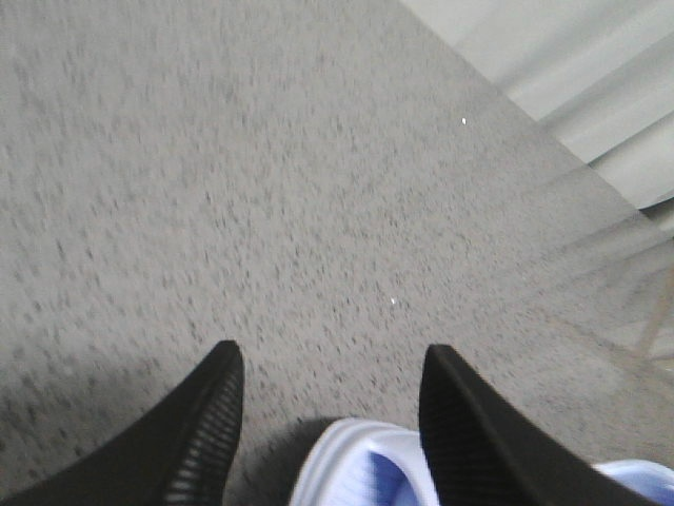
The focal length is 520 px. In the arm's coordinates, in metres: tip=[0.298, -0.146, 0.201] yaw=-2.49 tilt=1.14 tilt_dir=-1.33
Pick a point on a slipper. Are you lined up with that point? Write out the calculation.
Slipper: at (363, 469)
Going straight down, the gripper lands at: (150, 446)
Error right in the image ≈ 0.061 m
Error up in the image ≈ -0.002 m
Image right, in the arm's axes = (cos(yaw), sin(yaw)) = (cos(-2.49), sin(-2.49)) = (-0.795, -0.606)
Image up, in the arm's axes = (-sin(yaw), cos(yaw)) = (0.606, -0.795)
Move = error right × image right + error up × image up = 0.061 × (-0.795, -0.606) + (-0.002) × (0.606, -0.795) = (-0.050, -0.035) m
New position = tip + move = (0.298, -0.146) + (-0.050, -0.035) = (0.248, -0.181) m
Distance to move = √((-0.050)² + (-0.035)²) = 0.061 m
Lined up (within 0.02 m)? 0.061 ≥ 0.02, so no
